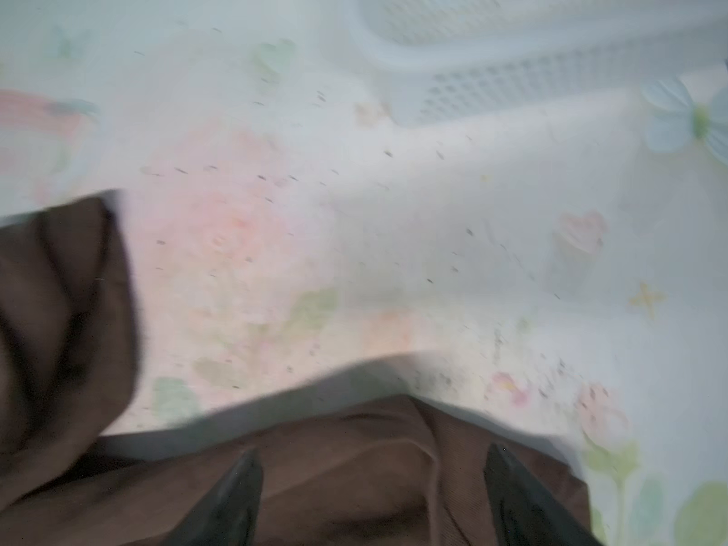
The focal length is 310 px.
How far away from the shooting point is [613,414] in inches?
8.47

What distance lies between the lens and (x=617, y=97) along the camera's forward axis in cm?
26.0

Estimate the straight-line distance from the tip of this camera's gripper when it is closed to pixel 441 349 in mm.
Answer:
146

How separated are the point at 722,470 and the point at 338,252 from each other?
0.307m

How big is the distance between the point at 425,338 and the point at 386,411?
0.193 ft

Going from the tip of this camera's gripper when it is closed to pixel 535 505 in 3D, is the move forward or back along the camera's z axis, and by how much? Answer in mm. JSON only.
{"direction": "back", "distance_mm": 27}

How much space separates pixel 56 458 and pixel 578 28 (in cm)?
37.9

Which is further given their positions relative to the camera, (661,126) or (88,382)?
(661,126)

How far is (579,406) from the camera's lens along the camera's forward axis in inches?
8.55

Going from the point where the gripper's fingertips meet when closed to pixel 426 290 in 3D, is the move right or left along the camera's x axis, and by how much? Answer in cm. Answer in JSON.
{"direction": "right", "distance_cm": 4.8}

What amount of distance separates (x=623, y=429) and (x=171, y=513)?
0.301 m

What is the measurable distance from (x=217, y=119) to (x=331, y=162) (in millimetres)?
107

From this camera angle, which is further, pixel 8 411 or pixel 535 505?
pixel 8 411

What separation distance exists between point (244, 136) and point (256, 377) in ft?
0.615

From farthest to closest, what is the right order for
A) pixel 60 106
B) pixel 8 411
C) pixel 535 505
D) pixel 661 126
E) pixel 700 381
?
pixel 60 106 → pixel 661 126 → pixel 700 381 → pixel 8 411 → pixel 535 505

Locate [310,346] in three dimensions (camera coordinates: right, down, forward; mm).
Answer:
(-40, 53, 232)

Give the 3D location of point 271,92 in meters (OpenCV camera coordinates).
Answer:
(-0.080, -0.147, 0.273)

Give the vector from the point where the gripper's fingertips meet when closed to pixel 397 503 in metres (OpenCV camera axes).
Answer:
(0.023, 0.095, 0.113)

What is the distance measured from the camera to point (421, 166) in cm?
25.5

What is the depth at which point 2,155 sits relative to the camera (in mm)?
271

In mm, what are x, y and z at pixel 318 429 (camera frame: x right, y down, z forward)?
(-28, 89, 185)

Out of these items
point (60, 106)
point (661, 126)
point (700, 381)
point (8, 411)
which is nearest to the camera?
point (8, 411)

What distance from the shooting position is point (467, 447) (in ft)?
0.686

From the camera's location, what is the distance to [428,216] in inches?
9.72

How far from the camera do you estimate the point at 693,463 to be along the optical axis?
0.681 ft

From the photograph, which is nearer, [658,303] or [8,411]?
[8,411]

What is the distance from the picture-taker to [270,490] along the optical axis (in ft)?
0.572
